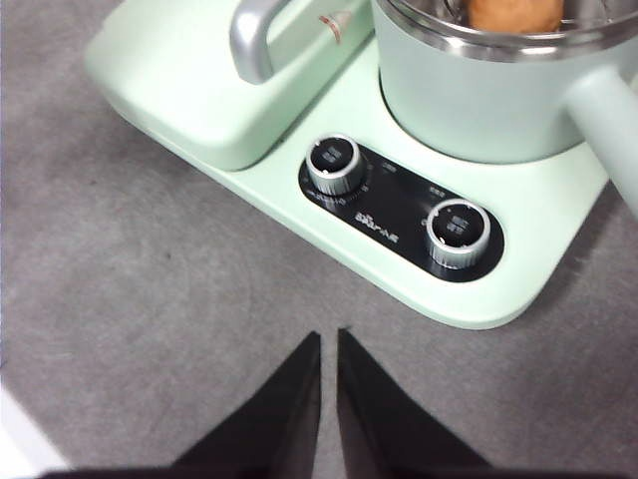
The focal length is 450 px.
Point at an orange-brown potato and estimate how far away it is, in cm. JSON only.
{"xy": [492, 15], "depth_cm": 23.6}
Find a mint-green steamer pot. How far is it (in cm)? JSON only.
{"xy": [483, 97], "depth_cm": 22.5}
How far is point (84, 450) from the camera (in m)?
0.29
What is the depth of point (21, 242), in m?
0.38
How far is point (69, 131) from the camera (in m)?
0.43
